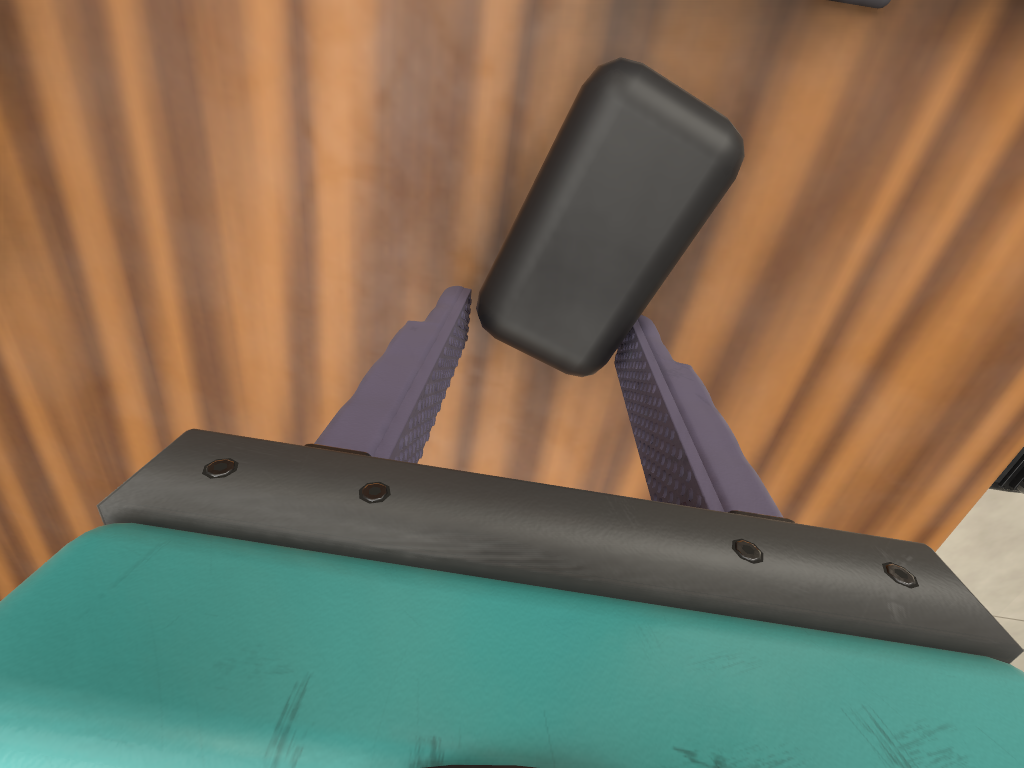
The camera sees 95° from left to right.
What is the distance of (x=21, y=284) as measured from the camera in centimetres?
23.9

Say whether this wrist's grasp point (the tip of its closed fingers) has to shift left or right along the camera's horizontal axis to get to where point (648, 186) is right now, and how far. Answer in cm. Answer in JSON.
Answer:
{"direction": "right", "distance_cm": 2.9}

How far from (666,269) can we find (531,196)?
0.054 m

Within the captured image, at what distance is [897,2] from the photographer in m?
0.164

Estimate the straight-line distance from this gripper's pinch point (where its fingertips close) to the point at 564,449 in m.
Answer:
0.087

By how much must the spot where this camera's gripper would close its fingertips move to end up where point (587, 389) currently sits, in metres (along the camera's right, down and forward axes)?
(0.025, 0.028, 0.039)

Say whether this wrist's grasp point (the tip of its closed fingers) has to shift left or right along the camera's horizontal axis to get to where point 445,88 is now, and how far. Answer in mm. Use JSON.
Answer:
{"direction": "left", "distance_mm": 41}

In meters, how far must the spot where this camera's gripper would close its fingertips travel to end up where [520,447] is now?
0.086

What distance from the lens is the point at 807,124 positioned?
183 millimetres

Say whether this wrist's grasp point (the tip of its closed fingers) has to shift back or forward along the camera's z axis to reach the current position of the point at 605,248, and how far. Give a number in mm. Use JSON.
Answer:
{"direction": "back", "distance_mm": 45}

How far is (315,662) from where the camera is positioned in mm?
49

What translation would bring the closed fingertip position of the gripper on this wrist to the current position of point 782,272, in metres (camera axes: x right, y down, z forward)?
(0.106, -0.025, 0.004)

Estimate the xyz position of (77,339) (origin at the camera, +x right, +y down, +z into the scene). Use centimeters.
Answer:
(-23.3, -2.4, 25.3)

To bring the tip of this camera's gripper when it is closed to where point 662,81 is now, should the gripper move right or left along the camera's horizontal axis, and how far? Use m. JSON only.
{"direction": "right", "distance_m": 0.031}

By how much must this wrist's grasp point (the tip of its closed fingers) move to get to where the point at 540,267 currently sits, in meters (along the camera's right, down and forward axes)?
(-0.004, -0.016, -0.040)

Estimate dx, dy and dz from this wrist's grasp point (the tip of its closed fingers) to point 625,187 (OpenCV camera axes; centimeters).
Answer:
(2.2, -3.8, -5.4)

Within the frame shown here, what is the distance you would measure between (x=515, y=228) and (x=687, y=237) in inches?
2.35

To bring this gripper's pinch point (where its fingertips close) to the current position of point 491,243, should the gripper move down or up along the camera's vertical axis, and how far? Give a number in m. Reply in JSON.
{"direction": "up", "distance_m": 0.038}

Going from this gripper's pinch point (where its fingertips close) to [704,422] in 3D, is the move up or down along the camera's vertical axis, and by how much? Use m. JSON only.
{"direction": "down", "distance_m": 0.036}

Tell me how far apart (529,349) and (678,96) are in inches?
3.76
